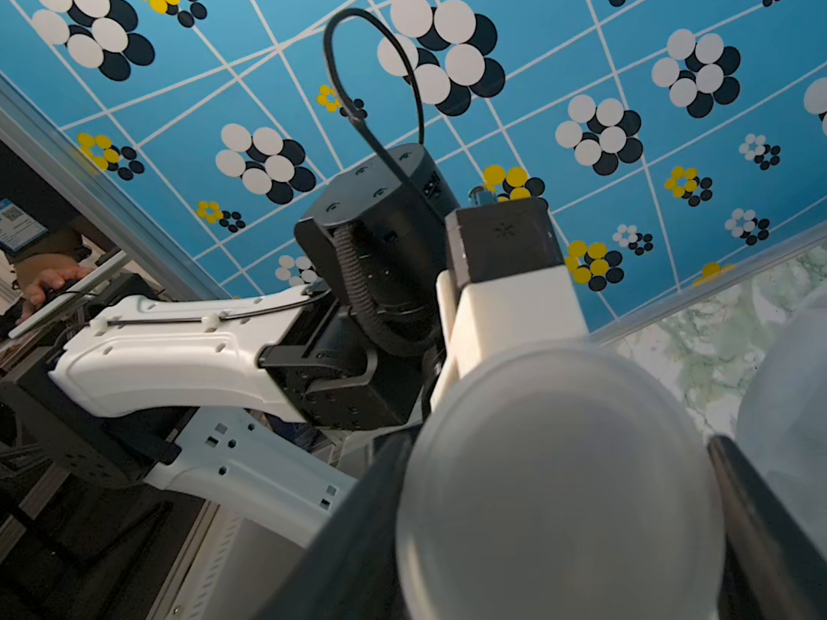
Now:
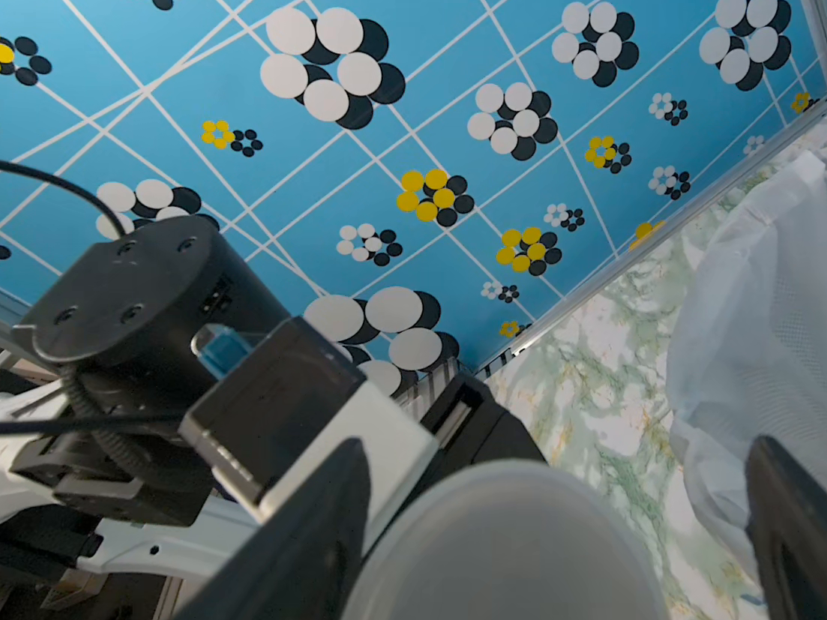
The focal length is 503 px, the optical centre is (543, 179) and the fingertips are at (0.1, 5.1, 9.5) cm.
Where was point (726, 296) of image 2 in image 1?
[814, 366]
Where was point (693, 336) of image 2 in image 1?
[773, 399]
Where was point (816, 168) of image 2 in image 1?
out of view
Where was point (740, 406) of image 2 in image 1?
[807, 484]
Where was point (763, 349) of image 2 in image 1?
out of view
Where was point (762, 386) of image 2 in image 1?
out of view
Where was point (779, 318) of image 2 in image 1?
out of view
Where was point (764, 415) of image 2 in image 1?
out of view
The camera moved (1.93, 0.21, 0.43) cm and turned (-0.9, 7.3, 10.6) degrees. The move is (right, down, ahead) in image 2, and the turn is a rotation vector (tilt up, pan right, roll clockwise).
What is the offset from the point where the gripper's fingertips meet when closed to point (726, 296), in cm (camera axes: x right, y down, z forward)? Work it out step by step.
Match in image 1: (814, 366)
Lens distortion: small, but non-square pixels can throw off triangulation
Depth by eye ≈ 27.4 cm
Right of the camera ≈ 10.0 cm
Down from the camera ≈ 6.0 cm
From the fingertips = (right, down, depth) - fingertips = (10.0, 6.0, 27.4) - (0.1, 5.1, 9.5) = (9.9, 0.9, 17.9) cm
Would the fingertips close on that exact spot? no
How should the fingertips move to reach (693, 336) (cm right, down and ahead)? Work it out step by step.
Match in image 1: (773, 399)
Lens distortion: small, but non-square pixels can throw off triangulation
Depth by eye ≈ 26.7 cm
Right of the camera ≈ 8.0 cm
Down from the camera ≈ 7.8 cm
From the fingertips = (right, down, depth) - fingertips = (8.0, 7.8, 26.7) - (0.1, 5.1, 9.5) = (7.9, 2.7, 17.2) cm
Would the fingertips close on that exact spot? no
